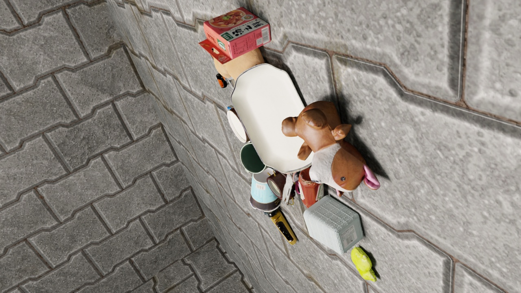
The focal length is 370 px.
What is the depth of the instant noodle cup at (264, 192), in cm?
122.9
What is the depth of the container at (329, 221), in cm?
90.1
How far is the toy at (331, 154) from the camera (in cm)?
72.3
